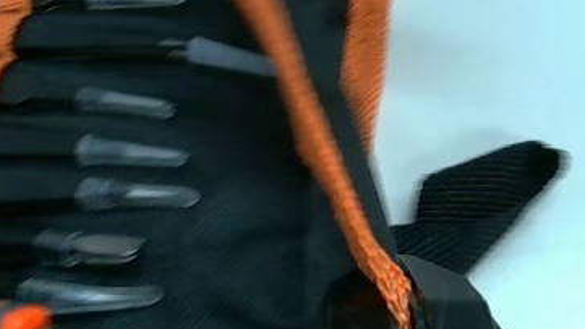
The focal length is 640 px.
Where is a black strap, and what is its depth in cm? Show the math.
Position in the image: (483, 192)
Endpoints: (445, 169), (510, 228)
Apparent size = √((510 - 445)² + (228 - 169)²) = 88 px
True size ≈ 1.8 cm
Depth = focal length · true size / apparent size = 640 · 1.8 / 88 = 13.1 cm
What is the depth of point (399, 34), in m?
0.154
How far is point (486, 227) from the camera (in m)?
0.123
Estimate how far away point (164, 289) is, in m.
0.126
